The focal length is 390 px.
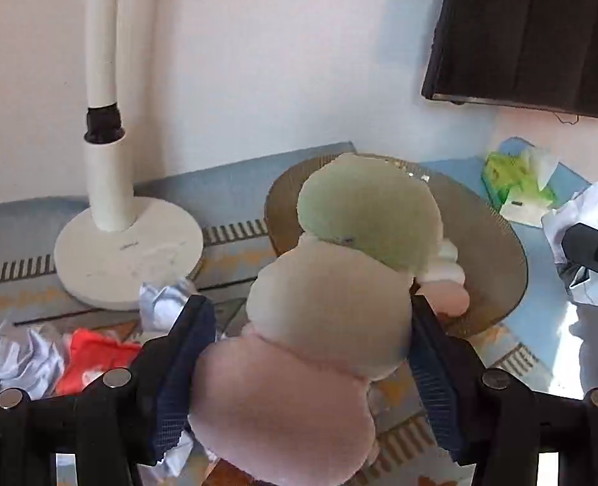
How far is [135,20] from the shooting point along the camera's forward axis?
31.9 cm

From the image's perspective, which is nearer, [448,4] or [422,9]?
[448,4]

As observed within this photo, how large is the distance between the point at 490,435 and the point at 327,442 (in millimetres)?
39

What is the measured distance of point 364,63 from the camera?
0.473 metres

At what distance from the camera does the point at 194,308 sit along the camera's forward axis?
11.0 centimetres

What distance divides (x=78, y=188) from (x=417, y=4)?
0.505m

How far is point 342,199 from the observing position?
120 mm

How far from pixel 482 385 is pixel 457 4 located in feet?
1.411

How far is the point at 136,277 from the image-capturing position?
0.332m

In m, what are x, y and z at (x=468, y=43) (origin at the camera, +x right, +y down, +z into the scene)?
(0.208, -0.239, 0.393)

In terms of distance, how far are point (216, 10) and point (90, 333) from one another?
1.099ft

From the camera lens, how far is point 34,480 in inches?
2.03

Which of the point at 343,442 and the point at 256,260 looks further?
the point at 256,260

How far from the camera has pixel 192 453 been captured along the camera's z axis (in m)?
0.237

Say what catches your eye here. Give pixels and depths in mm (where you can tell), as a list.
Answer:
- white desk lamp (107,85): 291 mm
- brown ribbed glass bowl (498,248)

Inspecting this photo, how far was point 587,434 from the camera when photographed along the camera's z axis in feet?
0.182

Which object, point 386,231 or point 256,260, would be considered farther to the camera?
point 256,260

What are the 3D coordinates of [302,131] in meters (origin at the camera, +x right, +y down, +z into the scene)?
(0.004, -0.149, 0.502)
